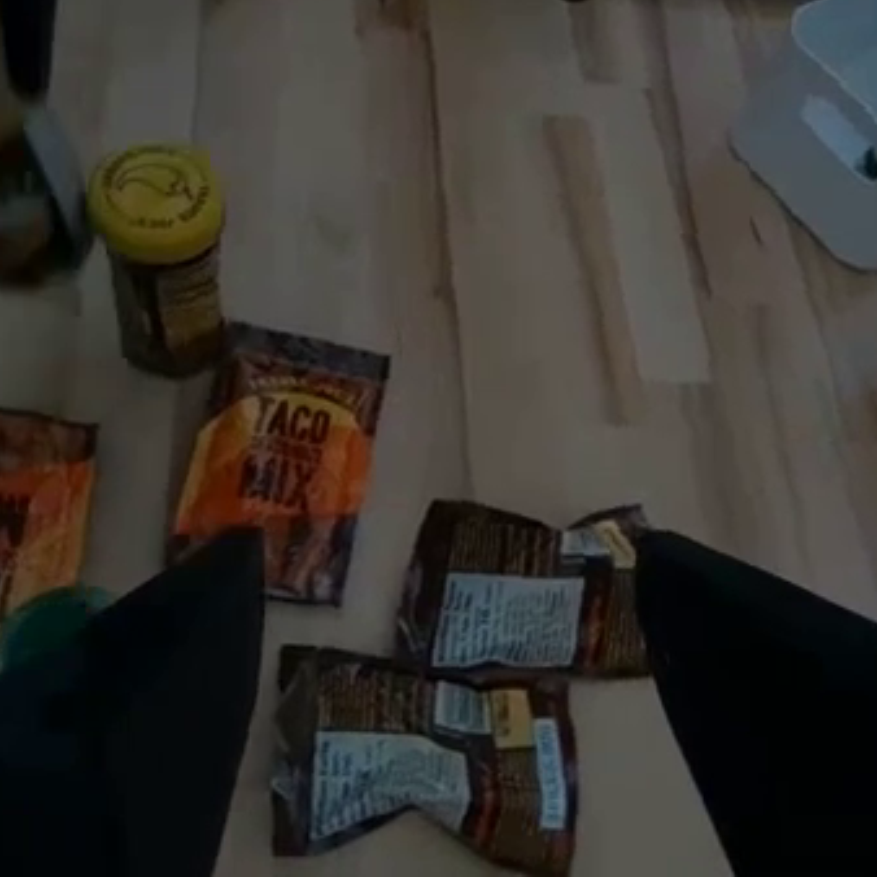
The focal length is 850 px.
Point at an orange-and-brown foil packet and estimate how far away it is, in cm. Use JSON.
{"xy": [281, 452], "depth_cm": 37.5}
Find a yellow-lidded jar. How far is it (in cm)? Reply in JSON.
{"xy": [154, 188], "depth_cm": 30.7}
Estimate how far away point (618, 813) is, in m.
0.346
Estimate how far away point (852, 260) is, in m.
0.484
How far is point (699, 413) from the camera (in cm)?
43.2
